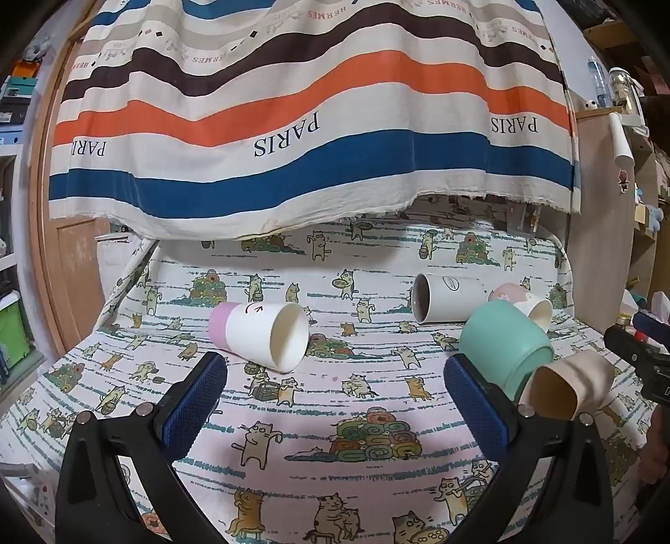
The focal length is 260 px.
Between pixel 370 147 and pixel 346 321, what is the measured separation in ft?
0.860

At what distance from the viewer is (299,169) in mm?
332

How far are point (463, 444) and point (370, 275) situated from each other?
1.053 feet

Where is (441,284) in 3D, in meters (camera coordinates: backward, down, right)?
(-0.373, 0.008, 0.166)

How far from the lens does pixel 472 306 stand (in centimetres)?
36.9

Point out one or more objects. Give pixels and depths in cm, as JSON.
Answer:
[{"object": "white cup", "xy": [446, 299], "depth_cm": 36.4}, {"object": "pink-and-white cup", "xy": [526, 304], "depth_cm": 28.8}, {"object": "teal cup", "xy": [505, 347], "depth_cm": 20.1}]

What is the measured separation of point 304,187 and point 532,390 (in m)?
0.357

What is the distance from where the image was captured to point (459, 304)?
14.43 inches

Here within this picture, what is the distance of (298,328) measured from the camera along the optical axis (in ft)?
1.017

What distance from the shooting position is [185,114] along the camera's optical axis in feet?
1.108

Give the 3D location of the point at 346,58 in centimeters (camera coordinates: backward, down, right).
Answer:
(-28.1, -33.4, 1.8)

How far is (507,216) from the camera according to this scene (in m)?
0.471

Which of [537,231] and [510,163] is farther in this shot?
[537,231]

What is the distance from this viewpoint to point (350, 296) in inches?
17.42

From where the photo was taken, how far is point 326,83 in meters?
0.308

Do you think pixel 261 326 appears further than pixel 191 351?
No

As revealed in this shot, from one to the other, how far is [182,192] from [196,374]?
1.198 feet

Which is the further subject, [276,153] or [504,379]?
[276,153]
